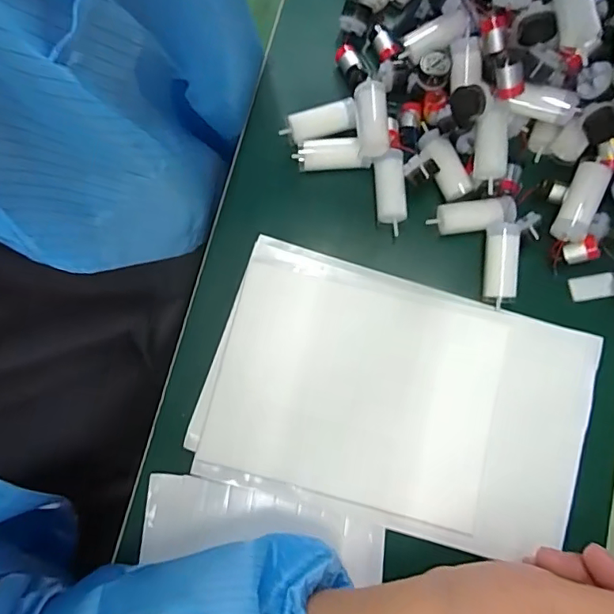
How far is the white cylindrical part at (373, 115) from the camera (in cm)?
34.2
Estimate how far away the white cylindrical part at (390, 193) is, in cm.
34.6
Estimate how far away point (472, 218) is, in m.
0.333
